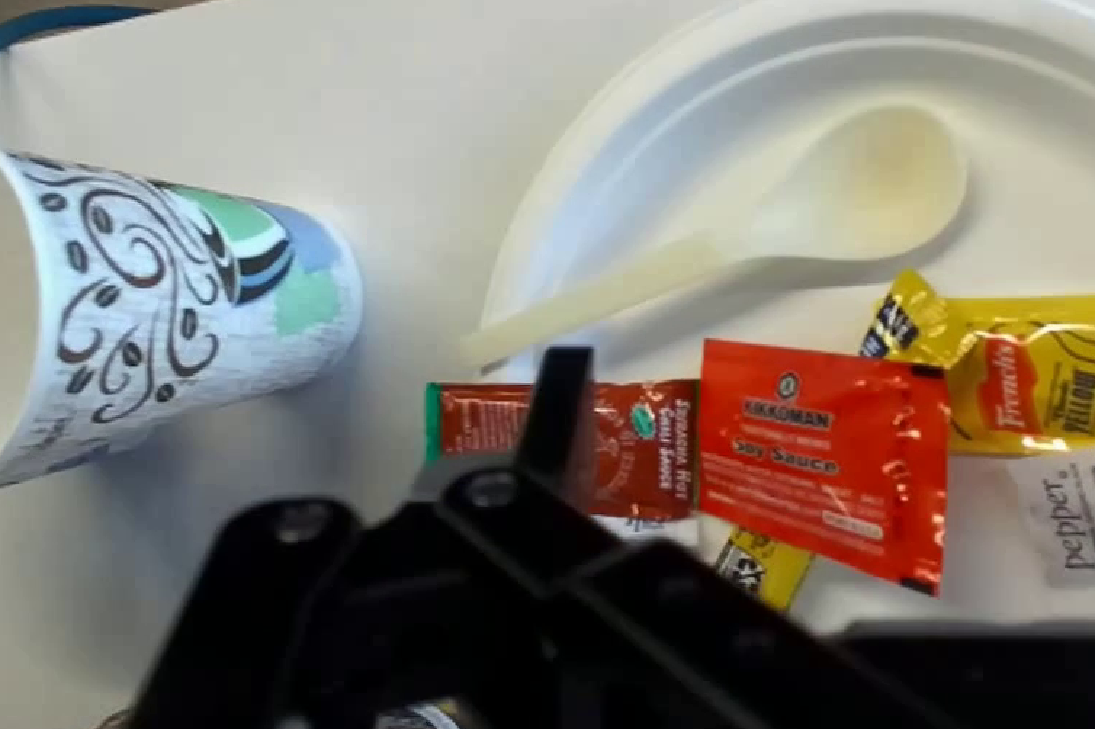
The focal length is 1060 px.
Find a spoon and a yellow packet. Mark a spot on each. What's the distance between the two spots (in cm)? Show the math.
Spoon: pixel (866, 195), depth: about 26.2 cm
Yellow packet: pixel (1059, 384), depth: about 24.2 cm
Difference across the image: about 6.0 cm
Depth difference = 26.2 - 24.2 = 2.0 cm
Distance = sqrt(difference across the image^2 + depth difference^2) = sqrt(6.0^2 + 2.0^2) = 6.3 cm
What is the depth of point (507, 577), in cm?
10.2
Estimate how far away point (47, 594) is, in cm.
41.7
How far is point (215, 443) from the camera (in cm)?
37.5
